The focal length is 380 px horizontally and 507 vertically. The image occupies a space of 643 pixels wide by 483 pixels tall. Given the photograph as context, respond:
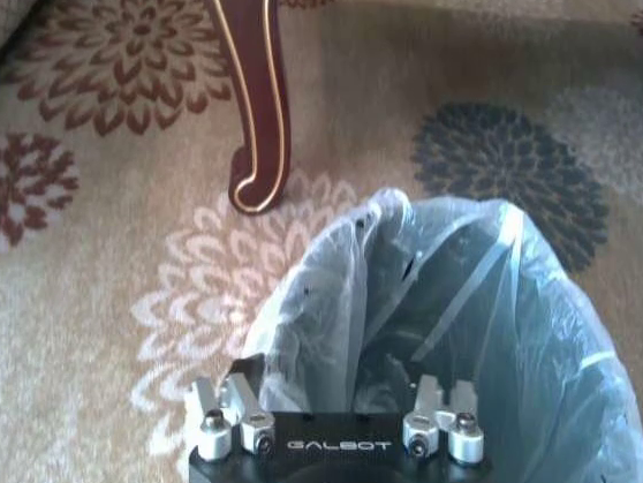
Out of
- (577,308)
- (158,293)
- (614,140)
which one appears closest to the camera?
(577,308)

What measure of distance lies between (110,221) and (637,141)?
1120mm

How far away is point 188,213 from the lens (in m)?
0.66

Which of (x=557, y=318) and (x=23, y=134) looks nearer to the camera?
(x=557, y=318)

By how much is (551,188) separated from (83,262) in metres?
0.88

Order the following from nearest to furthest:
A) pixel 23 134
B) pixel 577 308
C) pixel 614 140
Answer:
pixel 577 308 → pixel 23 134 → pixel 614 140

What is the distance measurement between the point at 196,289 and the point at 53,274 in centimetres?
22.5

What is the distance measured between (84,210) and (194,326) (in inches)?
10.91

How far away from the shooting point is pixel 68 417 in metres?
0.47

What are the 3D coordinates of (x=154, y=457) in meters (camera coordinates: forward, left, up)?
(0.461, 0.212, -0.204)

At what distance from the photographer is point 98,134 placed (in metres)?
0.74

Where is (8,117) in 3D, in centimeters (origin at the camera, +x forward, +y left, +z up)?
(73.9, 64.5, 19.2)

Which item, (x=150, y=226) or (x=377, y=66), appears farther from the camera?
(x=377, y=66)

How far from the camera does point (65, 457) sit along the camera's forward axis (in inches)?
17.62

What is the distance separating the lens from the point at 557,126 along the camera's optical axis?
87.2 cm

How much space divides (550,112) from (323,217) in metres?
0.61

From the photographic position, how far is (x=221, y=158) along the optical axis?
0.74 metres

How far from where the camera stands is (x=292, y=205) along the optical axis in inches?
27.29

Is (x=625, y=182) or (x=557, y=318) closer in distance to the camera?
(x=557, y=318)

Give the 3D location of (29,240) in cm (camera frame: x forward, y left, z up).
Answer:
(59.8, 48.7, 0.1)

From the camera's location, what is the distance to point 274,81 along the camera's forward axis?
54.4 centimetres

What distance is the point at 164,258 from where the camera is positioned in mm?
608

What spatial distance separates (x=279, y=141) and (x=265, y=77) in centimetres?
8.5
